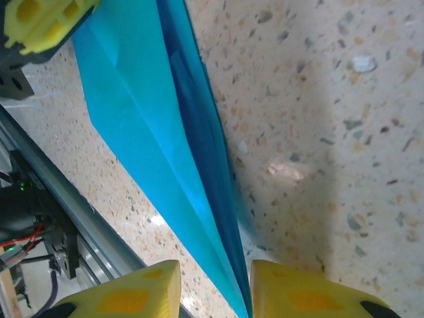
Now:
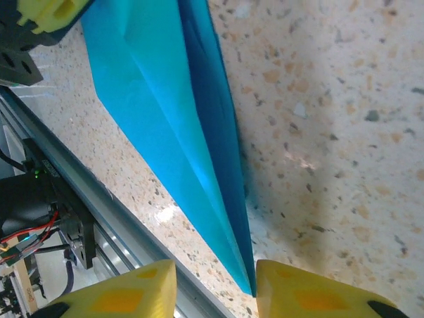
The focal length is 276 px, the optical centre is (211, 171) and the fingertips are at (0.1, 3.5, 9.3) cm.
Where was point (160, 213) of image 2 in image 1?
[136, 228]
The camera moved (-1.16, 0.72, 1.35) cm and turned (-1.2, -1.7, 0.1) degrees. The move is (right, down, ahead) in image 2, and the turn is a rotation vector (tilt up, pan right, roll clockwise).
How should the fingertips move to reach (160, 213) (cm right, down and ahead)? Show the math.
Match in image 1: (136, 228)
Lens distortion: small
With the camera's turn undone = (136, 228) rotated by (1.2, 1.7, -0.1) degrees = (145, 222)
Disparity in x = 145 − 160 = -15 px
Pixels from centre = 145 − 211 = -66 px
Depth = (focal length × move right − pixels from centre × move ahead) ÷ disparity = (276 × (-1.16) − (-66) × 1.35) ÷ (-15) = (-320.16 − (-89.1)) ÷ (-15) = -231.06 ÷ (-15) = 15.4 cm
Right of the camera = (x − centre x) × depth ÷ focal length = (160 − 211) × 15.4 ÷ 276 = -2.8 cm
Down from the camera = (y − centre y) × depth ÷ focal length = (213 − 171) × 15.4 ÷ 276 = 2.3 cm
Offset = (right, down, depth) − fingertips = (-2.8, 2.3, 15.4) − (0.1, 3.5, 9.3) = (-2.9, -1.2, 6.1) cm
Between the fingers? no
